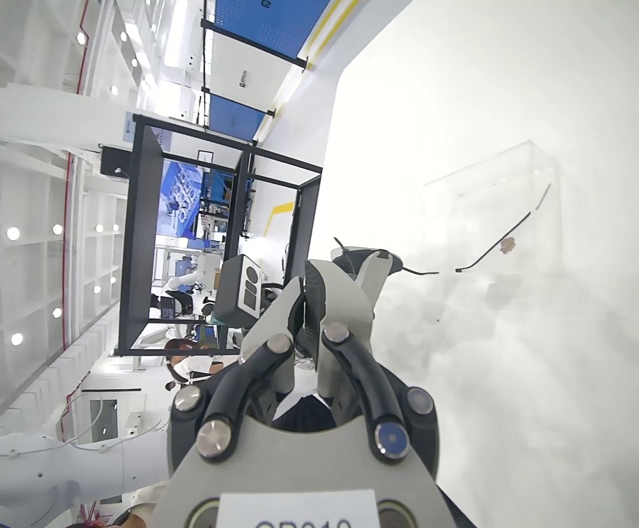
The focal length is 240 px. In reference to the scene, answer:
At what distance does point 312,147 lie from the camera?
2343 mm

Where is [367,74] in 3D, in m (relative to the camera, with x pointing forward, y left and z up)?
(0.449, -0.114, 0.365)

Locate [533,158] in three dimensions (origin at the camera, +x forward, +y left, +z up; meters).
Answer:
(0.184, -0.187, 0.086)

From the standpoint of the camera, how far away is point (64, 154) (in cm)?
318.0

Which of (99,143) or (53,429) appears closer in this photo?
(53,429)

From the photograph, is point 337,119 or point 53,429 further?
point 53,429

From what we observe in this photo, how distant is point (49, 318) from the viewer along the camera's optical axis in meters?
3.22

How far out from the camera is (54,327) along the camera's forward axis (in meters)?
3.29

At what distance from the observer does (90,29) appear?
2917mm

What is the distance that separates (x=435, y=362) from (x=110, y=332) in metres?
5.07

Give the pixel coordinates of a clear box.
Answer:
(489, 199)

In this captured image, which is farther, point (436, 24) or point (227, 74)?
point (227, 74)

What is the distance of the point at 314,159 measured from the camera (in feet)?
7.50

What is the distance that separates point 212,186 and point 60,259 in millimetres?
2405

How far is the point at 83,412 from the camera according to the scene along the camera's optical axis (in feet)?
10.79

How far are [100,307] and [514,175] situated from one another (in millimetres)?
5336

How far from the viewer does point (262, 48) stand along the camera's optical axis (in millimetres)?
2711

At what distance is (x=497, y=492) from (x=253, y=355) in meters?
0.25
